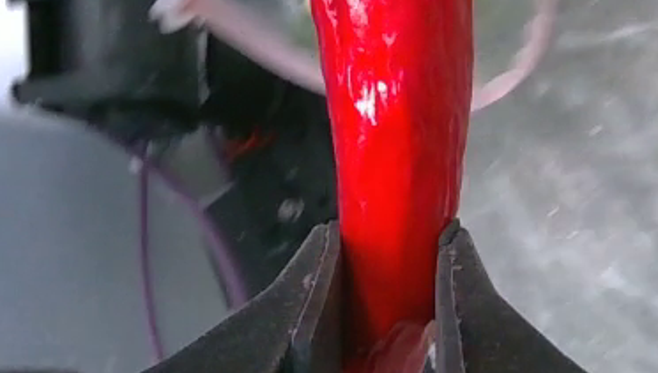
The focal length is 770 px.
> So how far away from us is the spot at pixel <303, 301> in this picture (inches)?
4.1 inches
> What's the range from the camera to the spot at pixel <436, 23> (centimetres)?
12.7 centimetres
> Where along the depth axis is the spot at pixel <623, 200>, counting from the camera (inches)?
13.5 inches
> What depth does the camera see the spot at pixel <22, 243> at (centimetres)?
61.9 centimetres
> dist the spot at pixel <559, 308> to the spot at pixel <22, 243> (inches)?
16.9 inches
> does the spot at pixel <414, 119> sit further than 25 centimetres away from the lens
no
